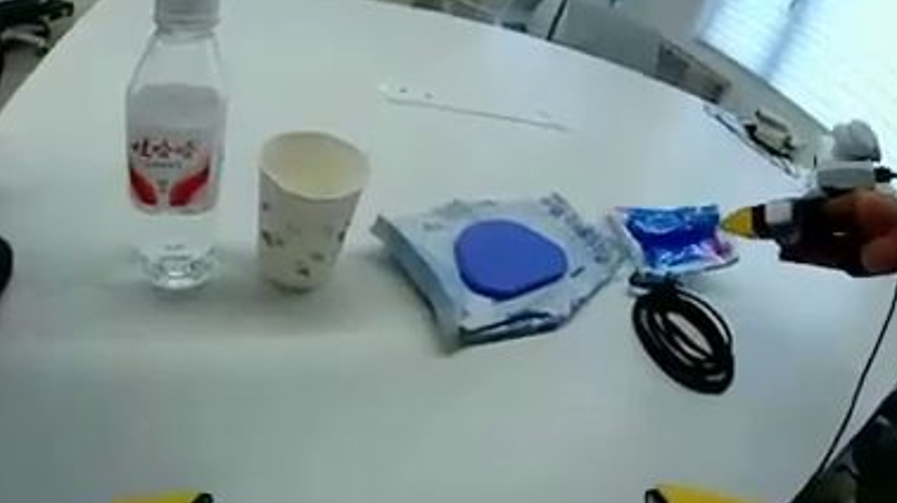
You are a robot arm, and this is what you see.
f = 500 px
Prompt: What's the paper cup at (309,207)'s width?
Response: Best guess: 53 millimeters.

Prompt: How long is the paper cup at (309,207) please?
Response: Roughly 96 millimeters.

Prompt: Calculate the distance from the blue snack packet at (677,236) to the white round table at (369,473).
Response: approx 386 millimeters

Prompt: Tell me how far into the scene the blue disc at (499,264) sits, measured from the camera.
Response: Estimated at 372 millimeters.

Prompt: quick check: the white round table at (369,473) or the blue snack packet at (677,236) closer to cam?
Response: The white round table sits closer.

